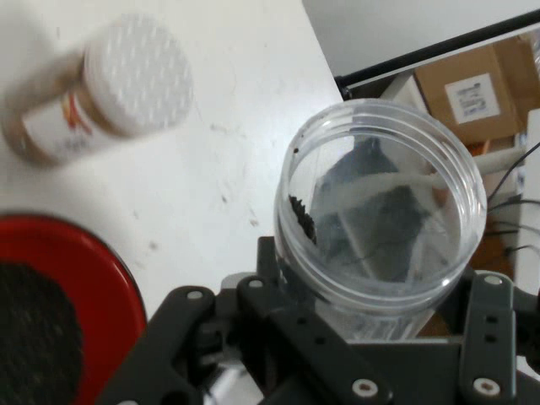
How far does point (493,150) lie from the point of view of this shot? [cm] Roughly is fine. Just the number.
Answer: 121
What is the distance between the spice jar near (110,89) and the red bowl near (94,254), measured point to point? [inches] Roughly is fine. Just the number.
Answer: 4
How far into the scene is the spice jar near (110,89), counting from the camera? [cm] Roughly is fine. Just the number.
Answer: 27
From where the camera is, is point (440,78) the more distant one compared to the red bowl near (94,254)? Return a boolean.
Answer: True
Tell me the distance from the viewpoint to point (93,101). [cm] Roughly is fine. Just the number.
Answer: 28
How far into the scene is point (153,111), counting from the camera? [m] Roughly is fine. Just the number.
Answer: 0.29
